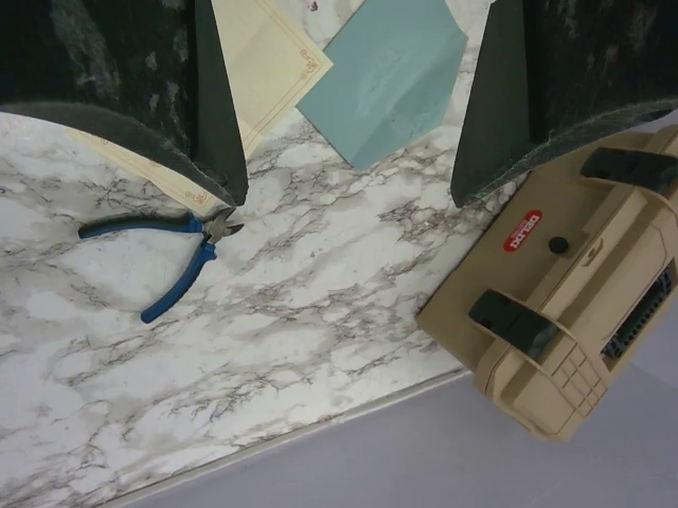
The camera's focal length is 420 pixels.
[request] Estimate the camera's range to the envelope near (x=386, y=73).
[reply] 48.6 cm
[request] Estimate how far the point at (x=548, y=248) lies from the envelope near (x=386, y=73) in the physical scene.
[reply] 32.5 cm
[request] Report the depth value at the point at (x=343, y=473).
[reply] 60.2 cm
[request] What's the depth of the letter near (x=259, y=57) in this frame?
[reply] 39.7 cm
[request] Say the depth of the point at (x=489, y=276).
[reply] 61.2 cm
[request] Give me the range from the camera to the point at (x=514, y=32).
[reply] 9.9 cm
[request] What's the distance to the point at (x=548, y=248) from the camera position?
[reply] 57.4 cm
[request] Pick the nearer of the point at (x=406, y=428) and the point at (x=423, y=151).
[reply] the point at (x=423, y=151)
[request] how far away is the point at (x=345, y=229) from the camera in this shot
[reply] 54.3 cm
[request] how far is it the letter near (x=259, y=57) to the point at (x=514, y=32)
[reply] 34.7 cm
